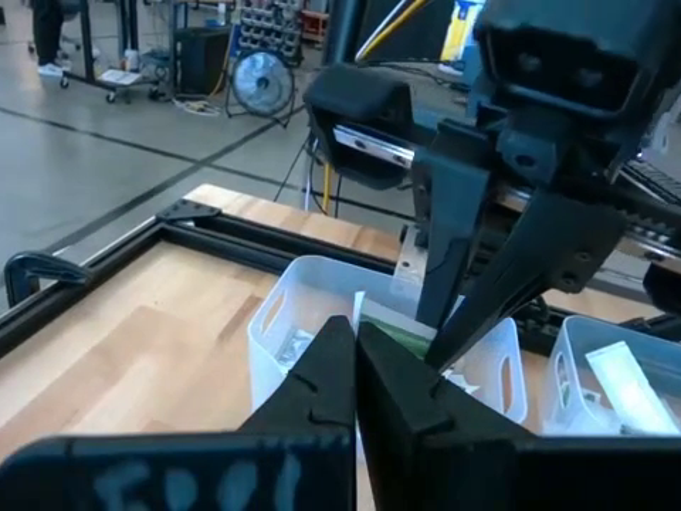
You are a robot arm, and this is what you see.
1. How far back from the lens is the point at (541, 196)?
15.7 centimeters.
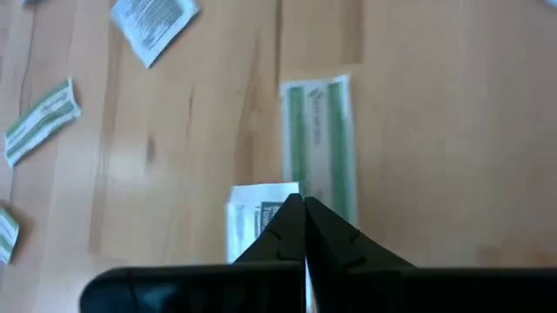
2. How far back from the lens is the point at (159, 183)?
17.1 centimeters.
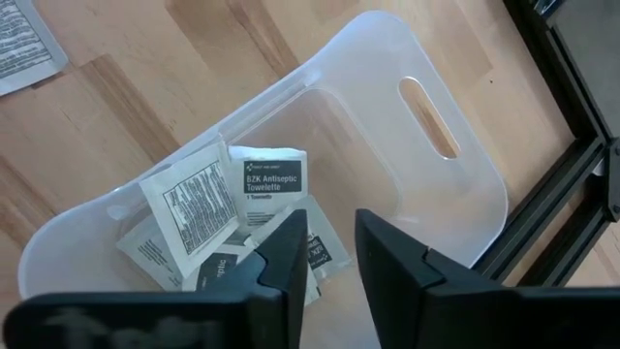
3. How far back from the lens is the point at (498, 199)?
17.6 centimeters.
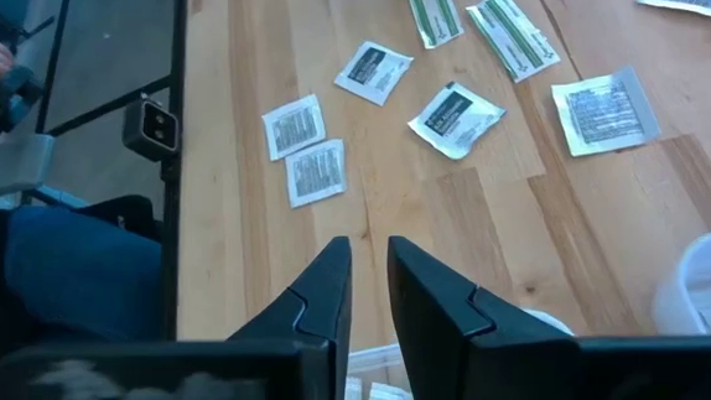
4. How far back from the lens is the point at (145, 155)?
38.9 centimeters.
